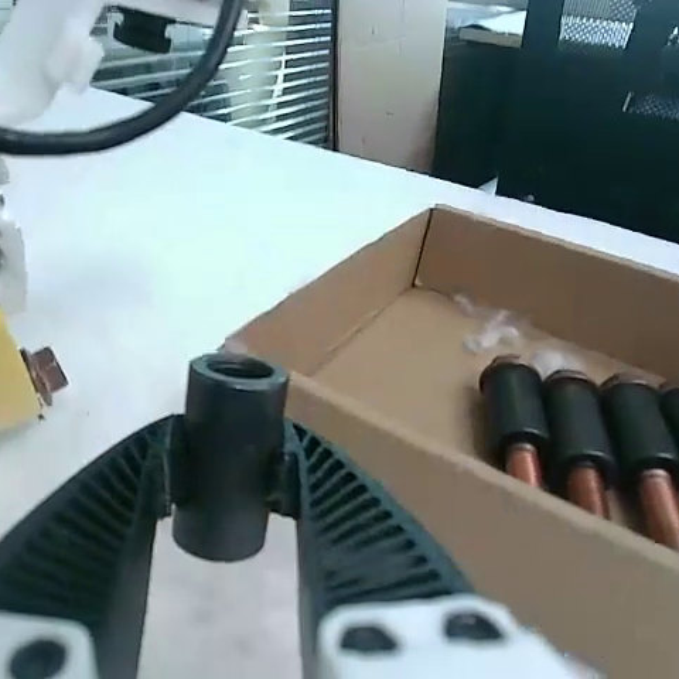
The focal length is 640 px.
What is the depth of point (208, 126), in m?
0.594
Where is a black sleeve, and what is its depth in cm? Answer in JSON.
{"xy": [227, 495], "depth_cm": 11.9}
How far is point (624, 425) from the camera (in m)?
0.204
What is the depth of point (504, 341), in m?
0.269
